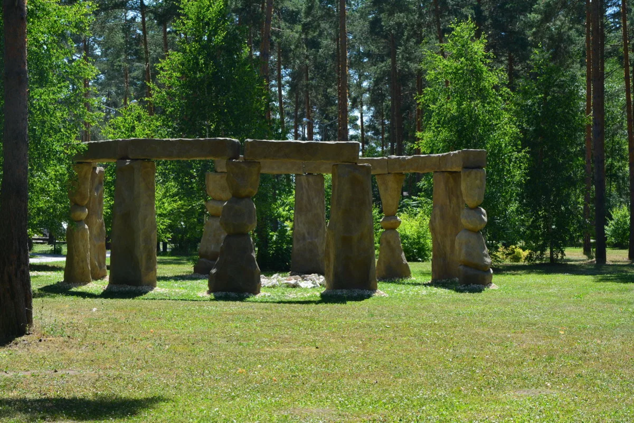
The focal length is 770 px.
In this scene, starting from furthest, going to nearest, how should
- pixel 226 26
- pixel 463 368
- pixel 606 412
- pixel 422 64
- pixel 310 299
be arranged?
pixel 422 64
pixel 226 26
pixel 310 299
pixel 463 368
pixel 606 412

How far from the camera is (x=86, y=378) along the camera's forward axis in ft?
27.7

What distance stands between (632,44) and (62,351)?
25602 millimetres

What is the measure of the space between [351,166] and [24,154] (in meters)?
7.26

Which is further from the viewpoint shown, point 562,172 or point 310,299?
point 562,172

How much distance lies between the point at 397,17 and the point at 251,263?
24.2 meters

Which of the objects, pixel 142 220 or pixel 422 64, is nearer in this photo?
pixel 142 220

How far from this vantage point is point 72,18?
16781mm

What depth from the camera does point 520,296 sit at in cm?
1625

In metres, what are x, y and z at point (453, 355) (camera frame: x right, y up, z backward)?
(1.72, -1.81, -9.77)

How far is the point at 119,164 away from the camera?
16.6 metres

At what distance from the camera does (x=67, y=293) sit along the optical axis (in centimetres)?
1664

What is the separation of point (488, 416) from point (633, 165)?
74.8 feet

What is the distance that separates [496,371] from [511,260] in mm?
20934

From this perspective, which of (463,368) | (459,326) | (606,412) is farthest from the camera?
(459,326)

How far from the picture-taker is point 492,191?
961 inches

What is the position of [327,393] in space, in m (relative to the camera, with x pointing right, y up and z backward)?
(0.11, -1.85, -7.88)

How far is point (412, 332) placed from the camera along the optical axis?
37.6 ft

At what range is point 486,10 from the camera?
34312 mm

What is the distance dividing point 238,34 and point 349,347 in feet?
55.3

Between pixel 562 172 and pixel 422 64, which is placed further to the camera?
pixel 422 64

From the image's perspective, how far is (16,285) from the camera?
33.8 ft

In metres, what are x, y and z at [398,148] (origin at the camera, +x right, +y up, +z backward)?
(4.24, 3.28, -40.19)
